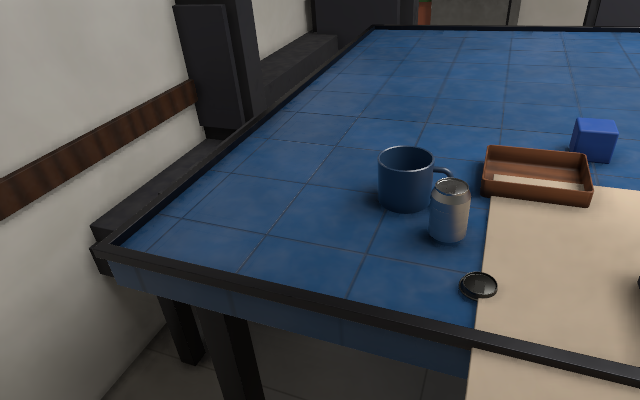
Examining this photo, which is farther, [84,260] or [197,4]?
[197,4]

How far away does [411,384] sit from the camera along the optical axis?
1.36m

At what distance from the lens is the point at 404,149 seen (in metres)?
0.82

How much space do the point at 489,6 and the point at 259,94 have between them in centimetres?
283.7

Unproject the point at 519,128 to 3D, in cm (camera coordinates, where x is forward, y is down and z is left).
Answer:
(105.5, -17.2, -47.9)

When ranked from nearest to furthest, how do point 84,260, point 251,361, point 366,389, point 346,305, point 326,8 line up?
point 346,305
point 251,361
point 84,260
point 366,389
point 326,8

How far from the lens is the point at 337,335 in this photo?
0.63m

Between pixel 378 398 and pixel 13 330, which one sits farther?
pixel 378 398

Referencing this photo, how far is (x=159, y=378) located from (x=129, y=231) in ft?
2.82

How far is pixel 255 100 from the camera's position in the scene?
1559mm

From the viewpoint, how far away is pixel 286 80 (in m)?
1.92

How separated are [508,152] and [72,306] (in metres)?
1.20

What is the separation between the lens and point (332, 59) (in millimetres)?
1602

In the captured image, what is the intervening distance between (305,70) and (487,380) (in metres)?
1.81

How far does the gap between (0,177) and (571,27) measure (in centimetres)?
199.9

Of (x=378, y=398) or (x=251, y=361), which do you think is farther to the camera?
(x=378, y=398)

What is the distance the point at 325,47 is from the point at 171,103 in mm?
1075

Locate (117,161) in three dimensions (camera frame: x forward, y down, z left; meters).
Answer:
(1.311, -0.115, 0.604)

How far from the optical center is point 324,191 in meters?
0.88

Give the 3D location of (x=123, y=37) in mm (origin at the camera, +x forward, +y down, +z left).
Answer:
(1266, -468, 566)

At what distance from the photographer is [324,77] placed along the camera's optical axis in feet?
4.90

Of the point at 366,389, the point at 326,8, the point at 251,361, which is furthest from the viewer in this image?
the point at 326,8

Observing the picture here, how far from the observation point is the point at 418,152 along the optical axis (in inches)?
31.99
